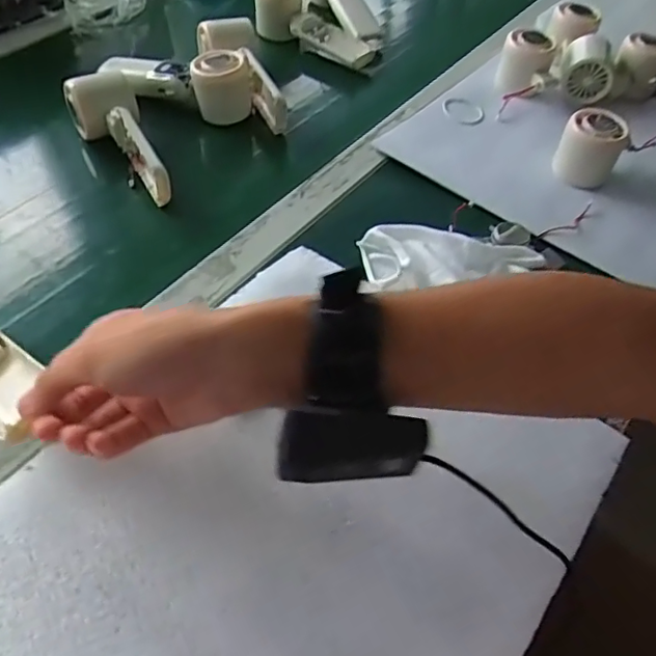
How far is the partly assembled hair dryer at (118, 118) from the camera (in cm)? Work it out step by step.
Edge pixels: (101, 71), (158, 207)
Real span ≈ 13.7 cm
Span in the image = √((158 − 101)² + (207 − 71)²) = 147 px
Focal length ≈ 600 px
Distance = focal length × real span ÷ span in the image = 600 × 13.7 ÷ 147 = 55.9 cm
